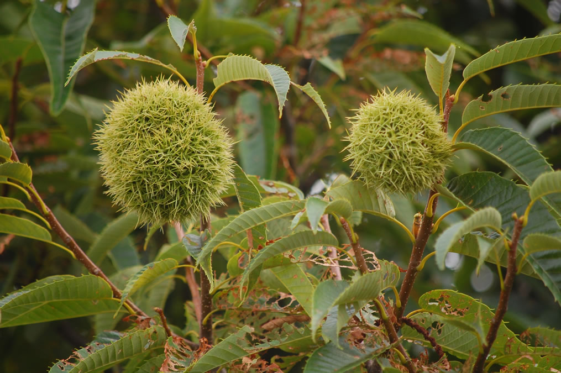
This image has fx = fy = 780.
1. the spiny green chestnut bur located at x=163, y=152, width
In reality, the spiny green chestnut bur located at x=163, y=152 is 2.4 inches wide.
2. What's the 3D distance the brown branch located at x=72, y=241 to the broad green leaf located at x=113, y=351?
The brown branch located at x=72, y=241 and the broad green leaf located at x=113, y=351 are 2.3 inches apart.
